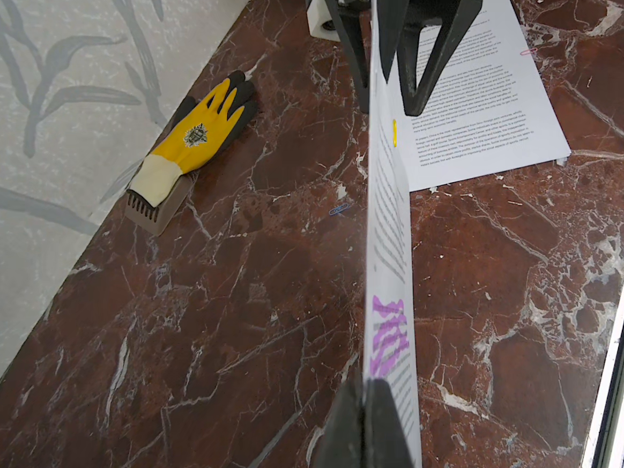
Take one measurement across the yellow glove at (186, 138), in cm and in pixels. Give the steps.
Physical size ≈ 23.6 cm
Endpoints: (129, 188), (250, 83)
Apparent size = sqrt((250 - 129)^2 + (188 - 83)^2) = 160 px
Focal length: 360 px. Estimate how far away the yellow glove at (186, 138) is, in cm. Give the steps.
Depth = focal length * physical size / apparent size = 360 * 23.6 / 160 = 53.1 cm
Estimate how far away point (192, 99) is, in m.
0.629
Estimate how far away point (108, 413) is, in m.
0.461
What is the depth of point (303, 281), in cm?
46.1
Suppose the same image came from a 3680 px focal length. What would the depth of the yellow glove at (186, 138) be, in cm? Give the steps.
Depth = focal length * physical size / apparent size = 3680 * 23.6 / 160 = 542.8 cm
